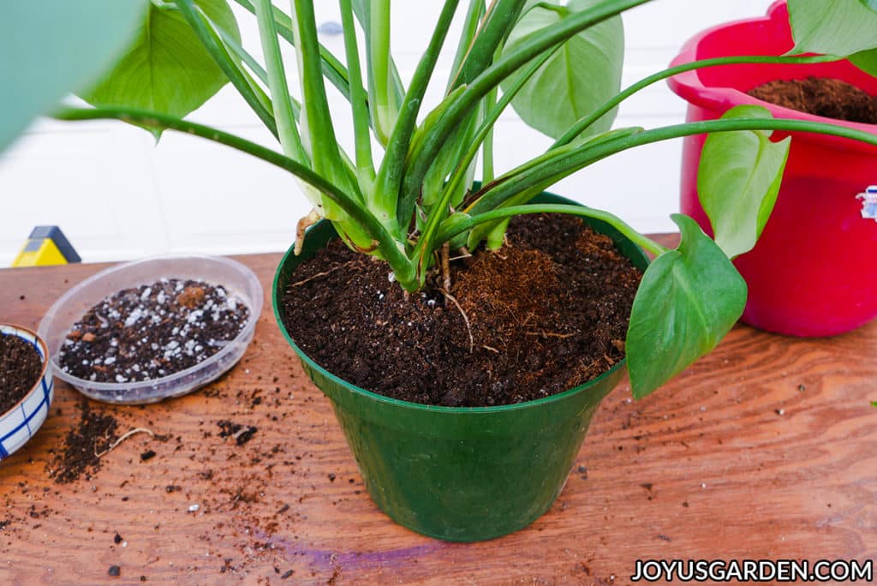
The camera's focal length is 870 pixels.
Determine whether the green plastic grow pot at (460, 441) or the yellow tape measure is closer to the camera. The green plastic grow pot is in front.
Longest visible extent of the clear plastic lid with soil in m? My estimate is 0.175 m.
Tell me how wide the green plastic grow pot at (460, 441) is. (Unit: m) Somewhere near 0.213 m.
